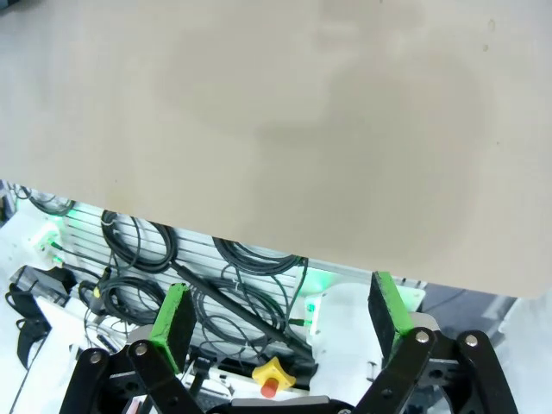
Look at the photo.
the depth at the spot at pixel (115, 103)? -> 303 mm.
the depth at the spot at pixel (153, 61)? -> 268 mm.
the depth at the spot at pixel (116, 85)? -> 290 mm.
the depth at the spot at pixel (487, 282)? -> 320 mm.
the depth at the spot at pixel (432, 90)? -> 230 mm.
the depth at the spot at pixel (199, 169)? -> 326 mm.
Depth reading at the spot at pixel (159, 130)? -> 310 mm.
